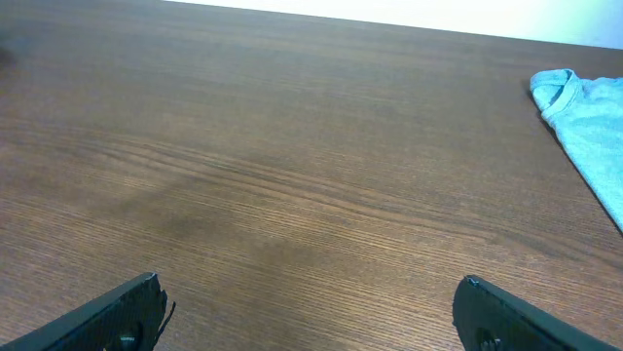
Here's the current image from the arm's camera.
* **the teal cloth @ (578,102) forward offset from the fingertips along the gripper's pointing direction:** 30.5 centimeters
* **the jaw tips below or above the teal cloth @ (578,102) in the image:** below
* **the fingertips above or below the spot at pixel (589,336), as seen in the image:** above
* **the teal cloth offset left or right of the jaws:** right 31.9 centimeters
